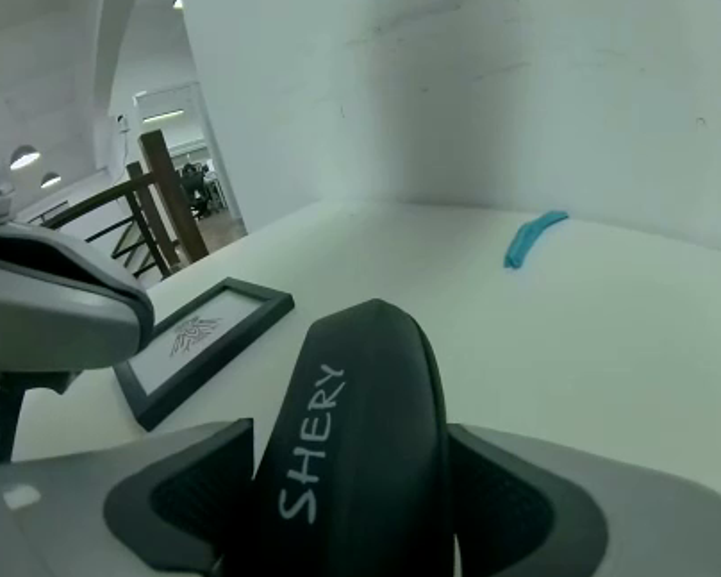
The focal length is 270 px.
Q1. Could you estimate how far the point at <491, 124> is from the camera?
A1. About 29.9cm.

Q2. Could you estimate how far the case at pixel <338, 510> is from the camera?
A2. About 5.9cm.

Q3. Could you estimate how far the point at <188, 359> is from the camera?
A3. About 18.0cm.

